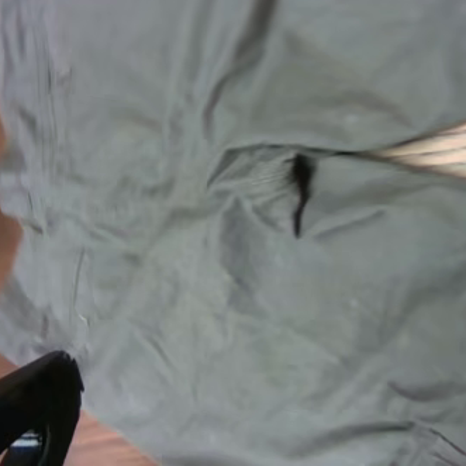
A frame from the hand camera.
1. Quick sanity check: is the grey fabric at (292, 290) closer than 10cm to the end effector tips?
nope
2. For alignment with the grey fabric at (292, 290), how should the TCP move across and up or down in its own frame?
0.2cm to the left, 11.7cm down
